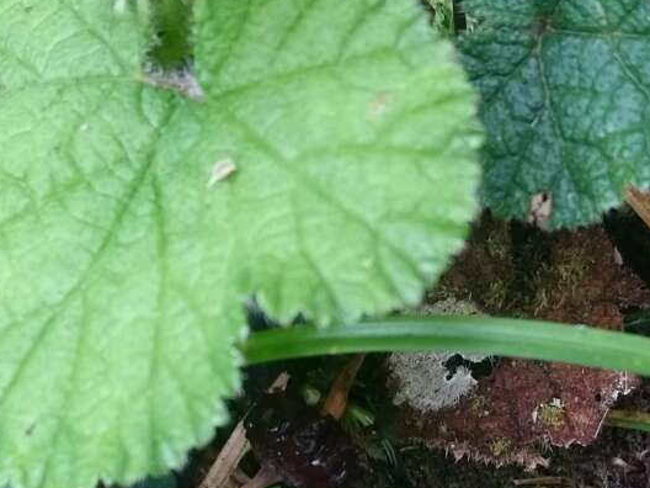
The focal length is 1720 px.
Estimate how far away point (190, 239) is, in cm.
15.5
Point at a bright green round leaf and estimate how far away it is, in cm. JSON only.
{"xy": [133, 200], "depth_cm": 15.9}
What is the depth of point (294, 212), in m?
0.150
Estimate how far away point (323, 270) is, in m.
0.146
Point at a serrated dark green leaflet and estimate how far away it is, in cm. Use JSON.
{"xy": [614, 16], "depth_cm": 16.8}
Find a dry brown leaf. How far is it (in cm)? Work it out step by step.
Location: (518, 390)
Edge pixels: (451, 452), (602, 231)
Size in the image = sqrt((602 - 451)^2 + (452 - 231)^2) = 268 px
Physical size ≈ 2.9 cm
Depth = focal length * physical size / size in the image = 1720 * 2.9 / 268 = 18.6 cm
